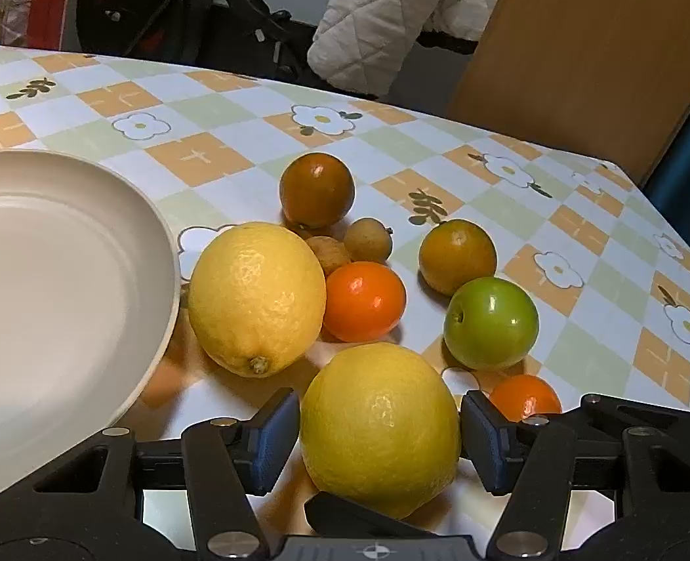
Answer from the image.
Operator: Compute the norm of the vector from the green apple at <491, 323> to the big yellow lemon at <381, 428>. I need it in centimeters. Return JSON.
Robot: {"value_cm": 10.1}
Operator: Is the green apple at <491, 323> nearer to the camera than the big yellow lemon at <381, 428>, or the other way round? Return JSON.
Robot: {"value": "big yellow lemon"}
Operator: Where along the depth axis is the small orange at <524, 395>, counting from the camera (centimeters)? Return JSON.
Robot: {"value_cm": 19.6}
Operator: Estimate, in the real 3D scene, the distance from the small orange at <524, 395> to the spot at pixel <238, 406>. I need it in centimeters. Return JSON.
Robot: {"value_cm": 12.0}
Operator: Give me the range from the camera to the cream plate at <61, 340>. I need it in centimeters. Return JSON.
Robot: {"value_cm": 17.8}
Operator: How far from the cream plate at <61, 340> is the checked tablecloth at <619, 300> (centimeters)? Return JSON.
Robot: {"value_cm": 36.2}
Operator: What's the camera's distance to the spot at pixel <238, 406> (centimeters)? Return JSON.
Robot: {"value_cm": 19.1}
